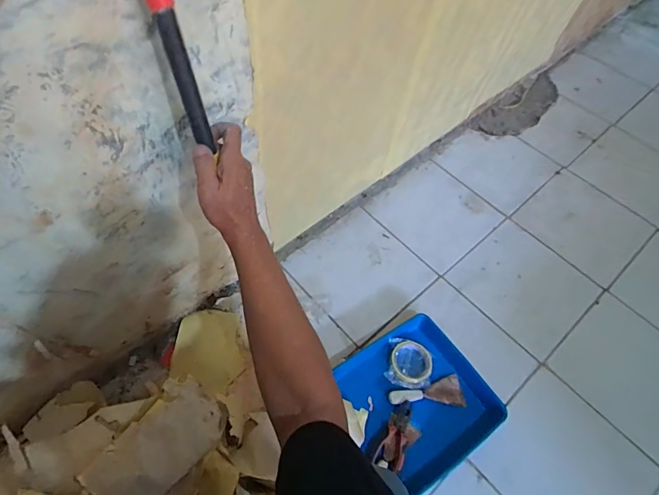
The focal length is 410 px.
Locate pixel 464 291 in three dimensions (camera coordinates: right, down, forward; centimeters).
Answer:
(34.3, 11.5, 108.6)

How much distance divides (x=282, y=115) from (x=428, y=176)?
0.736 meters

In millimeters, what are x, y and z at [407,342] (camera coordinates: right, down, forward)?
(181, 228, 987)

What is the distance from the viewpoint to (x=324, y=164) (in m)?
0.898

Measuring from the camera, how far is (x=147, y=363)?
0.896 metres

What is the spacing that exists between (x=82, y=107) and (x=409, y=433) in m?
0.824

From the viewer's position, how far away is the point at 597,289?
116.0 cm

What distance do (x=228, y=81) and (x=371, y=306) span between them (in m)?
0.680

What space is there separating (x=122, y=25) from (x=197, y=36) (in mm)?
88

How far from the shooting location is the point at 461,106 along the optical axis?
1.314m

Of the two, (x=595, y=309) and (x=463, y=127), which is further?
(x=463, y=127)

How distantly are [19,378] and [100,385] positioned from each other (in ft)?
0.656

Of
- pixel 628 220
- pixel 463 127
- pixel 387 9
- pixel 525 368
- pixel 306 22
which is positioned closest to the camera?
pixel 306 22

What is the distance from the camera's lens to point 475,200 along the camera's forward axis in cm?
128.3

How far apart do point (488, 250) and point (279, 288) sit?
877 millimetres

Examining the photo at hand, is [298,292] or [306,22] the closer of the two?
[306,22]

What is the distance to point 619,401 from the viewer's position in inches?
41.99

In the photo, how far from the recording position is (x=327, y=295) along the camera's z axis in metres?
1.057

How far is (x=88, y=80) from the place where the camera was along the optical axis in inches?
16.16

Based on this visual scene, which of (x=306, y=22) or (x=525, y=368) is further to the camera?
(x=525, y=368)

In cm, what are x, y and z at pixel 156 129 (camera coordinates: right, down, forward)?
(-22.3, -15.1, 51.0)

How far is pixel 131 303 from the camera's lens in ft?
2.474

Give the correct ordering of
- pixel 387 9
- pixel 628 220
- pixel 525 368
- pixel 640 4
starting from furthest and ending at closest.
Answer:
1. pixel 640 4
2. pixel 628 220
3. pixel 525 368
4. pixel 387 9
